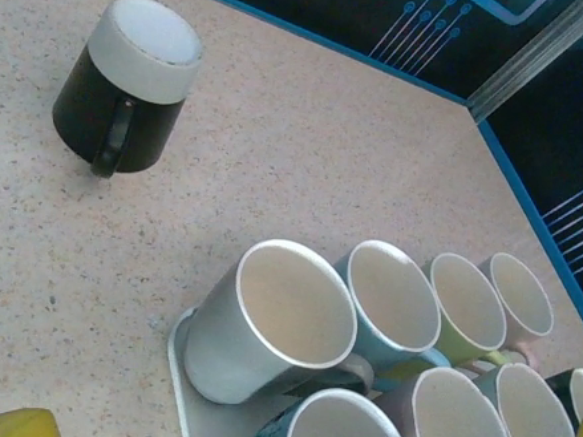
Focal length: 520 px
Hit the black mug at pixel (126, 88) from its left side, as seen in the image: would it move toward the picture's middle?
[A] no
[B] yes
B
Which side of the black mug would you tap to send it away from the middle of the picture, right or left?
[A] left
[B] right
B
